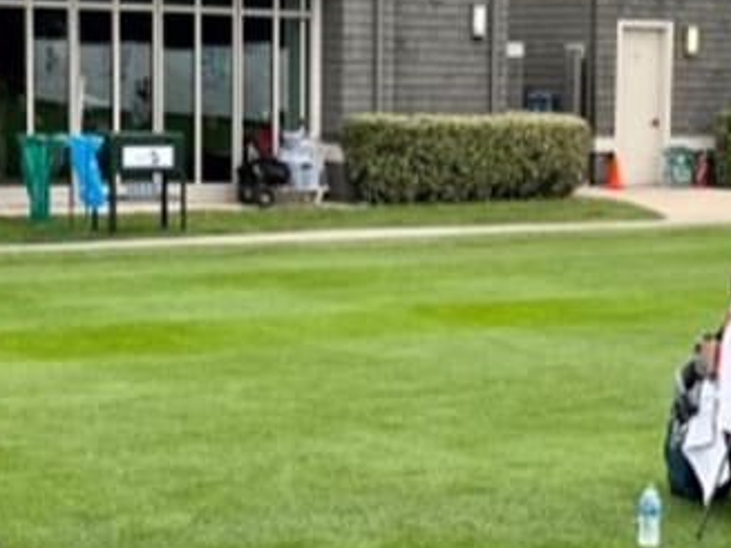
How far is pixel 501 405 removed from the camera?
10.1m

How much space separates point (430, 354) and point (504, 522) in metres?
4.37

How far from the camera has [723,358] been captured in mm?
7289

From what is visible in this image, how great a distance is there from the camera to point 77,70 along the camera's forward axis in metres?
23.9

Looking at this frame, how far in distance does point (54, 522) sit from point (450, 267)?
1004cm

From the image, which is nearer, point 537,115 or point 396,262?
point 396,262

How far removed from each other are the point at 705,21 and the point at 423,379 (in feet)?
67.8

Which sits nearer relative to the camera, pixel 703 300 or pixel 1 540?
pixel 1 540

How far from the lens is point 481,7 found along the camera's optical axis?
26976 millimetres

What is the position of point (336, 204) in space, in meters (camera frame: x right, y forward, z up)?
(-0.34, 24.79, 0.81)

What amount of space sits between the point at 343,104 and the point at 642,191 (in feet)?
17.5

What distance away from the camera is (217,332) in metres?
12.9

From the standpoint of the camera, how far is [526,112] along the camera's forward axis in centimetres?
2745

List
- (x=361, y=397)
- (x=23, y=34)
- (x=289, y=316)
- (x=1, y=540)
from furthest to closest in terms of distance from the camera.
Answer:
1. (x=23, y=34)
2. (x=289, y=316)
3. (x=361, y=397)
4. (x=1, y=540)

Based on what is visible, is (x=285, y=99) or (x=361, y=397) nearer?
(x=361, y=397)

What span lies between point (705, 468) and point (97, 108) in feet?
57.9

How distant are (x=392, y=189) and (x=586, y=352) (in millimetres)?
12814

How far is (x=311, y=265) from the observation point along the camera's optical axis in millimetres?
17445

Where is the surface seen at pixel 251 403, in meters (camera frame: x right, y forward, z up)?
(-0.54, 10.05, -0.61)

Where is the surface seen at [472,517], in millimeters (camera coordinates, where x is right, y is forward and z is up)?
(382, 7509, -867)

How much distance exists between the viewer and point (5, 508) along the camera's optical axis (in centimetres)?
763

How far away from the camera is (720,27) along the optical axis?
101 feet

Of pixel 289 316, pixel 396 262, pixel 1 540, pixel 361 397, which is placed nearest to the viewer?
pixel 1 540
